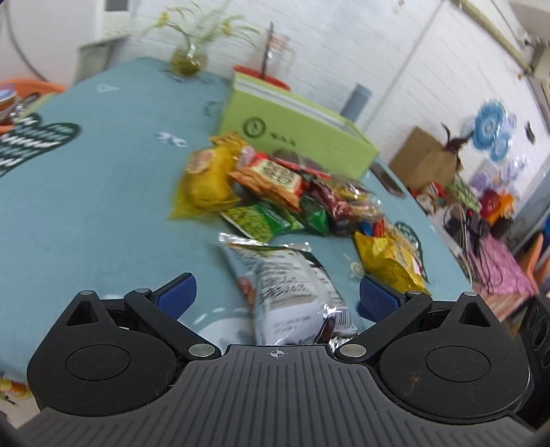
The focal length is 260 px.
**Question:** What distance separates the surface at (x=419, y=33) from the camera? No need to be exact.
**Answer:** I'd estimate 27 in.

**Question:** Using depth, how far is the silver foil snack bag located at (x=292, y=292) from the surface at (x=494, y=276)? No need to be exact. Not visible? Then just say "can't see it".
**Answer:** Around 50 in.

